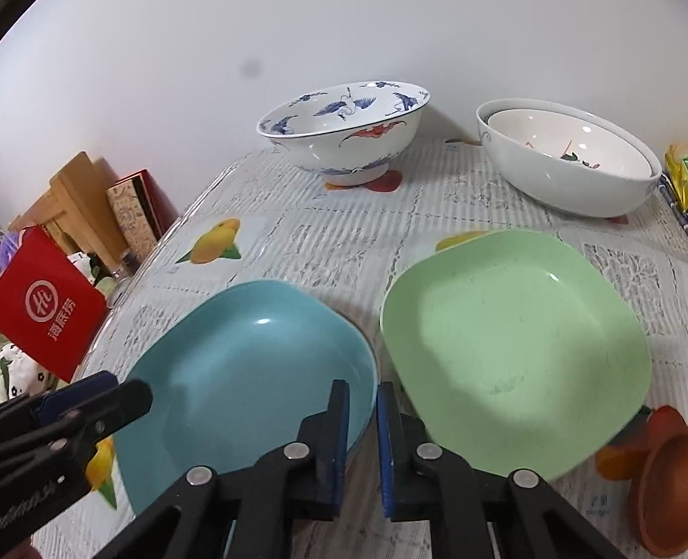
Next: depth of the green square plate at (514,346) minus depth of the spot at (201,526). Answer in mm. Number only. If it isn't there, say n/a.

121

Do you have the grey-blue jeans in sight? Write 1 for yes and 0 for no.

0

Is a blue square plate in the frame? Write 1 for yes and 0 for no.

1

